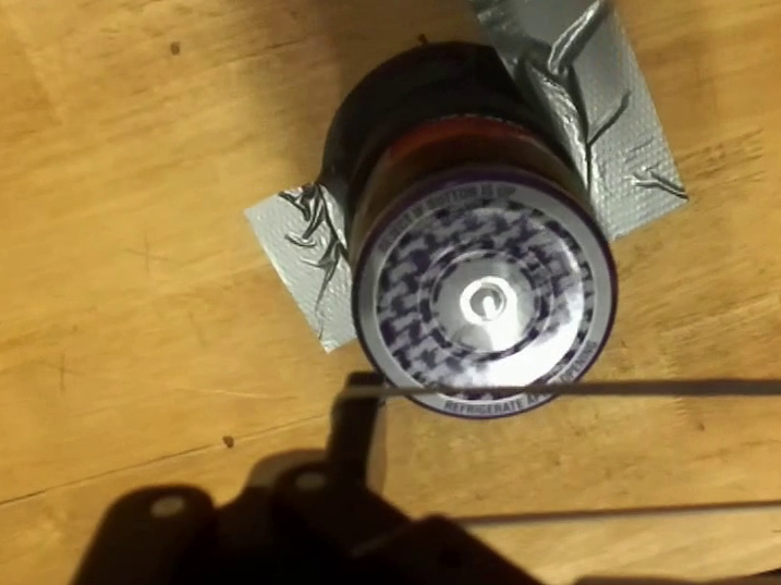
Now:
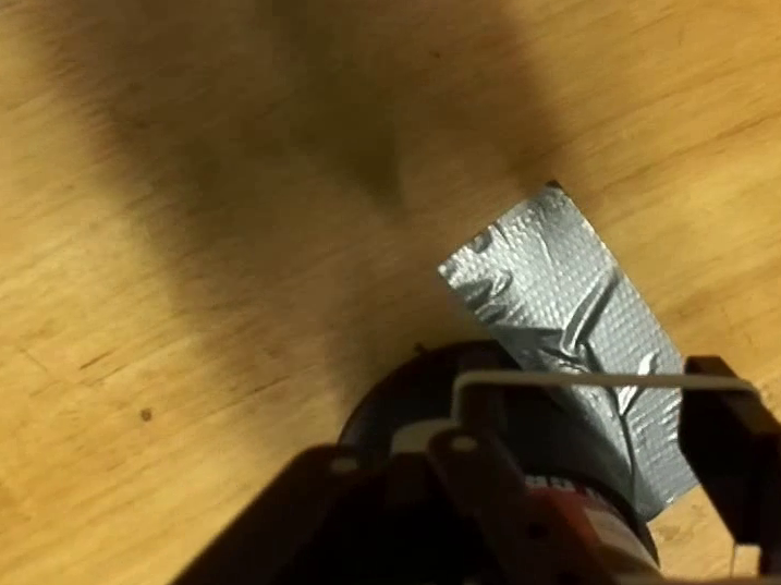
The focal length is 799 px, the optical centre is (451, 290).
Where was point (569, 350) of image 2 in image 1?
[553, 68]
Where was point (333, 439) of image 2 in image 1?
[332, 111]
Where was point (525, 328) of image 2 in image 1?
[519, 39]
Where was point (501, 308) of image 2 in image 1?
[501, 16]
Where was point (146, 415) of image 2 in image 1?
[175, 48]
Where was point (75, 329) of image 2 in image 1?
out of view
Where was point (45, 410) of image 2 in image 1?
[89, 23]
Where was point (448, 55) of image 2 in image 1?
out of view
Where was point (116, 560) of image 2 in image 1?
[127, 181]
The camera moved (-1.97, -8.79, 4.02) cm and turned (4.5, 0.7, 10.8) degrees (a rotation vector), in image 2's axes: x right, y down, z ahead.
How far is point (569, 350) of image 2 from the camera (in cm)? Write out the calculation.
Same point in image 1: (553, 68)
Lens distortion: small
Without the rotation = (553, 68) rotated by (-4.5, -0.7, -10.8) degrees = (505, 120)
Parallax in y = 120 - 350 = -230 px
Pixels from centre = 120 - 290 = -170 px
Depth = (focal length · move down - pixels from centre · move ahead) / parallax = (799 · (-8.79) - (-170) · 4.02) / (-230) = (-7023.21 - (-683.4)) / (-230) = -6339.81 / (-230) = 27.6 cm
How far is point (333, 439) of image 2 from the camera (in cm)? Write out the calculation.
Same point in image 1: (332, 111)
Lens distortion: small
Without the rotation = (332, 111) rotated by (-4.5, -0.7, -10.8) degrees = (298, 201)
Parallax in y = 201 - 439 = -238 px
Pixels from centre = 201 - 290 = -89 px
Depth = (focal length · move down - pixels from centre · move ahead) / parallax = (799 · (-8.79) - (-89) · 4.02) / (-238) = (-7023.21 - (-357.78)) / (-238) = -6665.43 / (-238) = 28.0 cm
